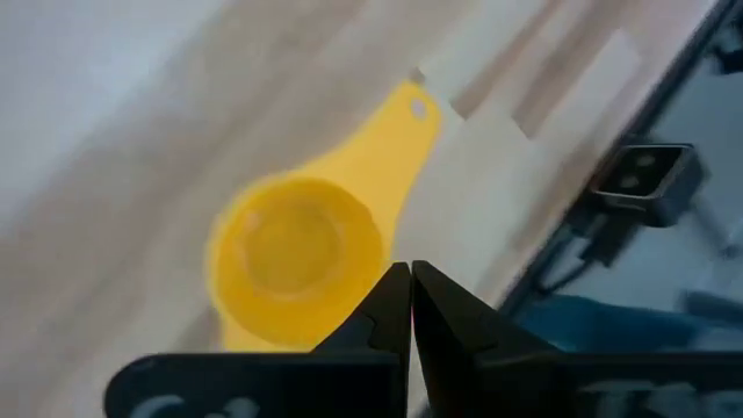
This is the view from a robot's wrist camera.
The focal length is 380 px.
* **side offset from the gripper to the yellow cup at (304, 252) (centimeters; count right as positive):** -4.8
* **the yellow cup distance along gripper axis (centimeters):** 8.4
